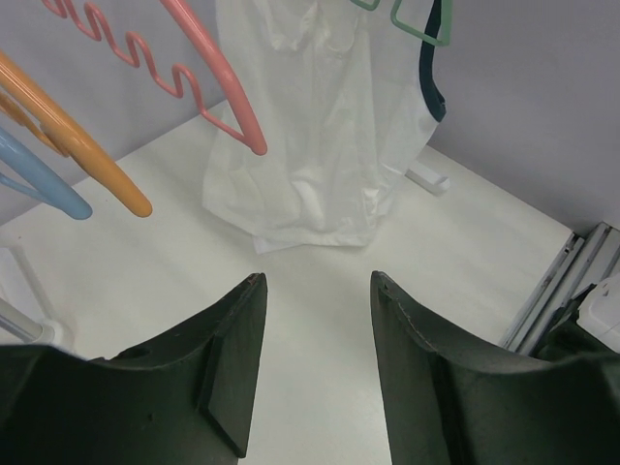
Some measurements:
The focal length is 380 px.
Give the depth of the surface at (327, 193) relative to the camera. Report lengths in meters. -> 0.611 meters
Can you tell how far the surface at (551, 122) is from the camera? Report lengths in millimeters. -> 608 millimeters
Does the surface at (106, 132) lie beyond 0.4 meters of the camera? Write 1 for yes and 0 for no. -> 1
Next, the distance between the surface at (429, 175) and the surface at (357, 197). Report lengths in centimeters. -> 18.4 centimeters
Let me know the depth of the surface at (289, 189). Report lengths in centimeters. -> 61.3 centimeters
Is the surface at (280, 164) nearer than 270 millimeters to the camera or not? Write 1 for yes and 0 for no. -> 0
